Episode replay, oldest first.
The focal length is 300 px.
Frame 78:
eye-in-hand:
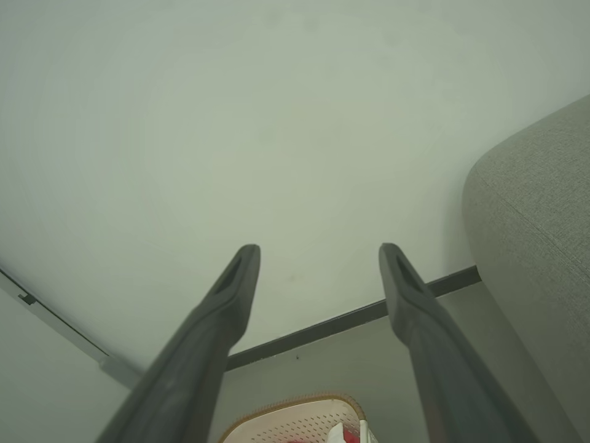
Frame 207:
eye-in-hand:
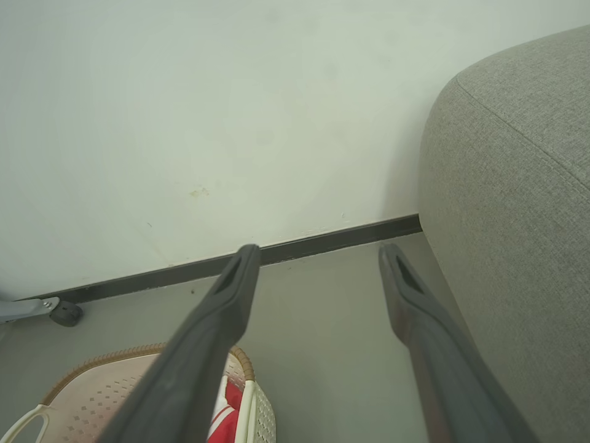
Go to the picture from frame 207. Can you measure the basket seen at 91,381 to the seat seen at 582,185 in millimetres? 574
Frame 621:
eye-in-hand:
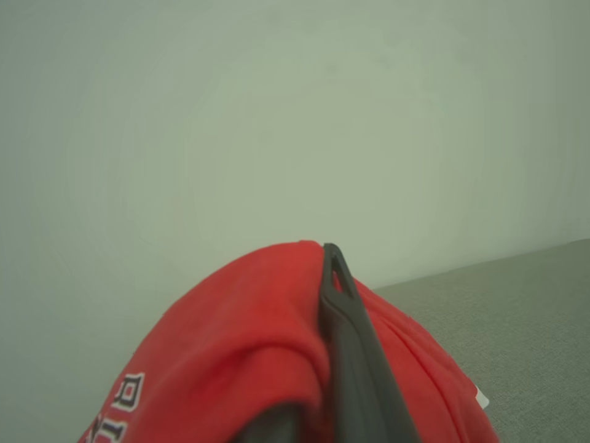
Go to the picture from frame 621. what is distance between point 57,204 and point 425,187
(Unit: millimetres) 563
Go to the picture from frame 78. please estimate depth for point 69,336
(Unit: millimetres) 862
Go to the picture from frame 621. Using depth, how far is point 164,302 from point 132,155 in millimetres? 228
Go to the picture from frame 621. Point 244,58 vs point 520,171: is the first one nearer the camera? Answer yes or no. yes
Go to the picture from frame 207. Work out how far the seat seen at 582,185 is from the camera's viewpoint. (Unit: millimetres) 157
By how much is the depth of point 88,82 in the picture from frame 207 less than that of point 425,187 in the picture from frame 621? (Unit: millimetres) 80
